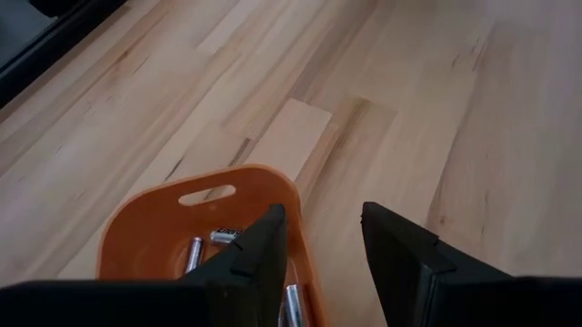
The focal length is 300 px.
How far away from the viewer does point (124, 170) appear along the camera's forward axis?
0.239m

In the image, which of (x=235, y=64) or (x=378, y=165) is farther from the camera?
(x=235, y=64)

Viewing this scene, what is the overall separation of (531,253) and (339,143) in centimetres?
14.2

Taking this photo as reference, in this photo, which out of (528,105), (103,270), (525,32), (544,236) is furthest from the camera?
(525,32)

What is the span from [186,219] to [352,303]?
0.113m

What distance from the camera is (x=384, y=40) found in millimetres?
277

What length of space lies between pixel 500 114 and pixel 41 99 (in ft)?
1.360

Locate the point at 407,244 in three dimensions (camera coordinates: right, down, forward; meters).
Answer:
(0.028, 0.019, 0.071)

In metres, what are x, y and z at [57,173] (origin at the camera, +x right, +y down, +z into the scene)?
(-0.197, 0.007, 0.244)

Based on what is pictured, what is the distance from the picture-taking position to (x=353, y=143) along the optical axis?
0.754 ft

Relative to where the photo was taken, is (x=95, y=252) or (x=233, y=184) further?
(x=95, y=252)

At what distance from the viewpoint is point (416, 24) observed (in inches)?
11.12

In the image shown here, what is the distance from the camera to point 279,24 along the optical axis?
0.303m

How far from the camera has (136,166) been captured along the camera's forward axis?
0.785 feet

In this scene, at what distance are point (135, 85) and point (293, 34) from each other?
0.532ft

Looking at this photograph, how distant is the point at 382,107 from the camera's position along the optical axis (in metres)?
0.242

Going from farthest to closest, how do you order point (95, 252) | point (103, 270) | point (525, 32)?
point (525, 32) → point (95, 252) → point (103, 270)

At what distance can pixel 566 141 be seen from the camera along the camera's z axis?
213mm

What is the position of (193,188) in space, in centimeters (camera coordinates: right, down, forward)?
(-5.4, 1.2, 16.0)

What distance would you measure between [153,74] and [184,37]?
54mm

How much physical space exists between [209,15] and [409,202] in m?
0.281

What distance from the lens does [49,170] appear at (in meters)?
0.246

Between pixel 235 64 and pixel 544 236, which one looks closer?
pixel 544 236
